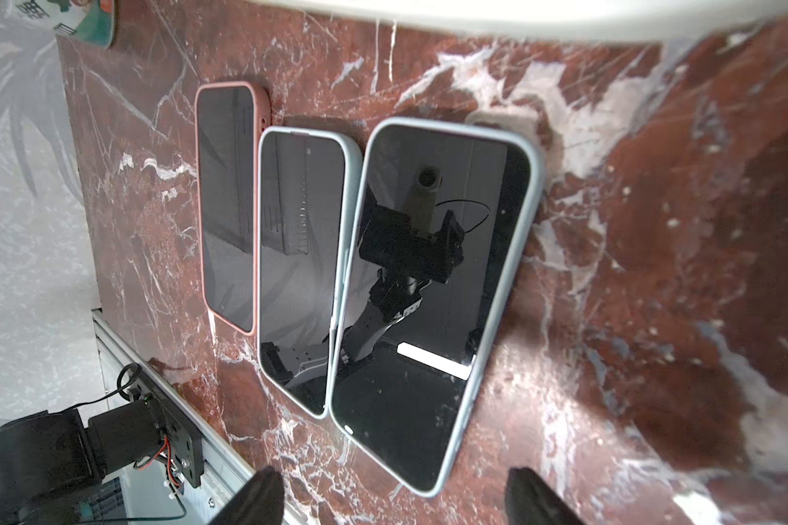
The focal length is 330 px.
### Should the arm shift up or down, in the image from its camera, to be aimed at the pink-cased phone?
up

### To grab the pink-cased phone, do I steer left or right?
left

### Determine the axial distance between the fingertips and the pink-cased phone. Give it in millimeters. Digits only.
150

